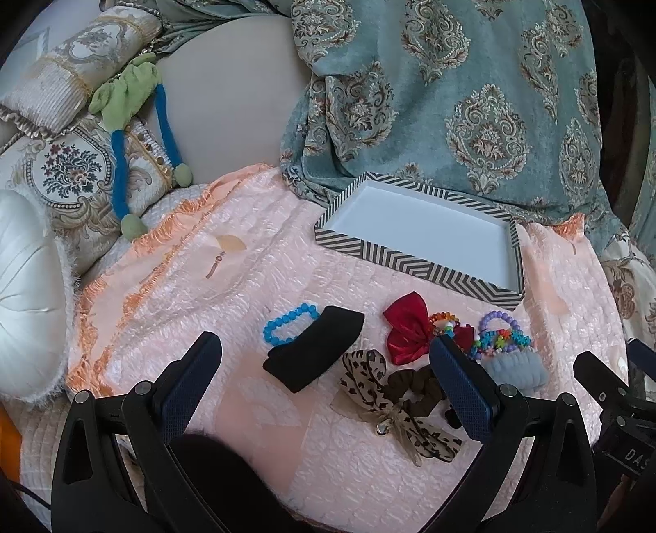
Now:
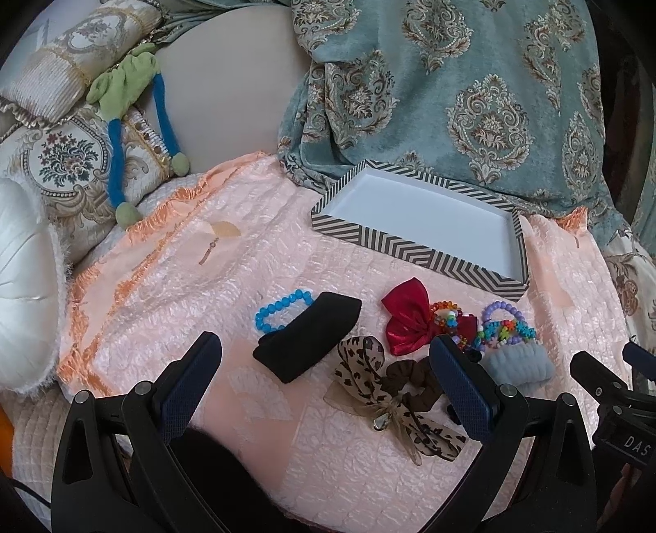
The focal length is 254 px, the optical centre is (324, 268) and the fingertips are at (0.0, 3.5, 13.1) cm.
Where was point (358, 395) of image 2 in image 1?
[362, 402]
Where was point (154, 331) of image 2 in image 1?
[166, 343]
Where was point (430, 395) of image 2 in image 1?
[429, 401]
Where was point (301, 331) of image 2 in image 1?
[307, 343]
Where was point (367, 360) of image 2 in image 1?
[370, 371]
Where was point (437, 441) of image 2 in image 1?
[435, 444]
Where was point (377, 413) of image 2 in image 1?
[380, 418]
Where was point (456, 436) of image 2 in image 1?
[453, 439]
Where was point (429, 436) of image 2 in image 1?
[427, 439]
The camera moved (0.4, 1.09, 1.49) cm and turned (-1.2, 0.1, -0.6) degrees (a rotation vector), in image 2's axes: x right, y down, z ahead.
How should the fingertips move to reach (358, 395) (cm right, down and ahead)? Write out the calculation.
Same point in image 1: (362, 402)
Lens distortion: too large to triangulate
Depth by eye: about 18.5 cm
Right of the camera: about 2.7 cm
Down from the camera: about 10.2 cm
Offset = (right, down, depth) - fingertips = (2.7, 10.2, 18.5) - (0.0, 3.5, 13.1) = (2.7, 6.7, 5.4) cm
Between the fingers? no
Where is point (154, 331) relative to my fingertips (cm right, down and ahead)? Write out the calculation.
Same point in image 1: (166, 343)
Lens distortion: too large to triangulate
Depth by eye: about 23.2 cm
Right of the camera: about -19.1 cm
Down from the camera: about 7.0 cm
Offset = (right, down, depth) - fingertips = (-19.1, 7.0, 23.2) - (0.0, 3.5, 13.1) = (-19.1, 3.5, 10.1) cm
Between the fingers? no
